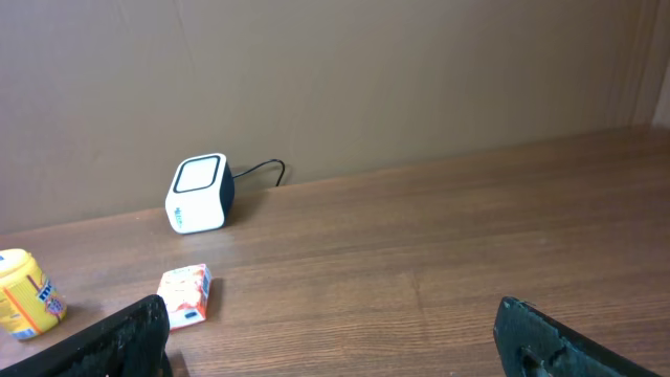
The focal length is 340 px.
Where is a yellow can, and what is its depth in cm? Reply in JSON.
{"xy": [34, 308], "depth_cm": 37.9}
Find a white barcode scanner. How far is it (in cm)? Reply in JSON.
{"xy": [201, 194], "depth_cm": 52.4}
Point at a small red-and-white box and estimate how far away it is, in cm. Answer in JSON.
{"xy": [184, 282], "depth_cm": 37.9}
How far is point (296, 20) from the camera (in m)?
0.533
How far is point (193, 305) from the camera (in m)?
0.350
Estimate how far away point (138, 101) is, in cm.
59.3
